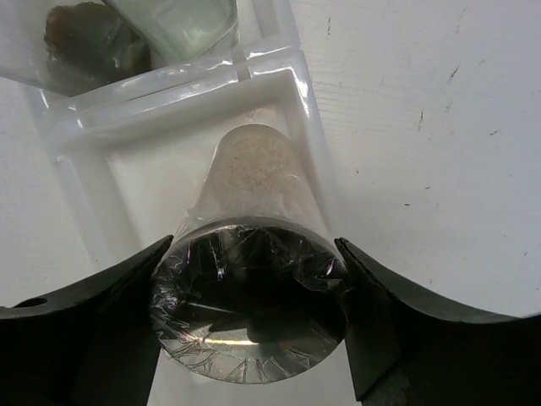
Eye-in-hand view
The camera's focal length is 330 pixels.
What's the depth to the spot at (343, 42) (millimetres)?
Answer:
approx. 254 millimeters
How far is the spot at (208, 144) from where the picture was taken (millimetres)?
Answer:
approx. 260 millimeters
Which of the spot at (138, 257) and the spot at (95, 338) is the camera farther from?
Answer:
the spot at (138, 257)
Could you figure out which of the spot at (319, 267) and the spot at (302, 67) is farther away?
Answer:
the spot at (302, 67)
